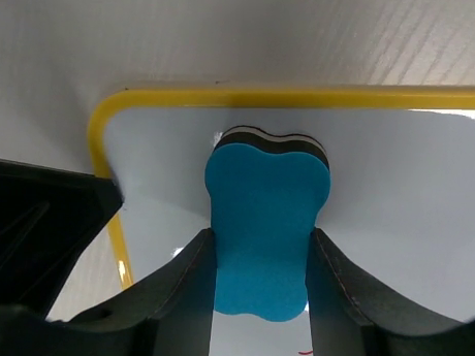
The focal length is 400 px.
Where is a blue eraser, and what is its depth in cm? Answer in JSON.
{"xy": [265, 227], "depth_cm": 14.5}
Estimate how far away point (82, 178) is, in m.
0.143
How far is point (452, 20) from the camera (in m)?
0.124
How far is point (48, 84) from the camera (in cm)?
14.6
